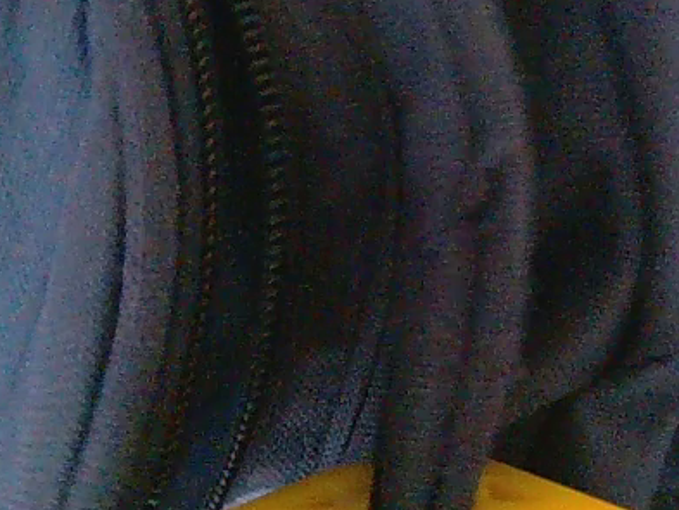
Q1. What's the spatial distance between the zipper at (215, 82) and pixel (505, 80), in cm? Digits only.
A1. 3.3

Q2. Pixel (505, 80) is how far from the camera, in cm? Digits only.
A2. 7.3

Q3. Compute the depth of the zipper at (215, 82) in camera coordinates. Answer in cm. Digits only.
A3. 8.1

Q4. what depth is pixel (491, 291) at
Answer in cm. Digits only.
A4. 7.3

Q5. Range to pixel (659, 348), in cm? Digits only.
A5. 9.7

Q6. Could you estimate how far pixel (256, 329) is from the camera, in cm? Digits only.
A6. 9.0

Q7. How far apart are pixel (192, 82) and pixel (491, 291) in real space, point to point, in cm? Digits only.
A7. 4.1

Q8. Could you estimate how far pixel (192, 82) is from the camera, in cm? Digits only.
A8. 7.9

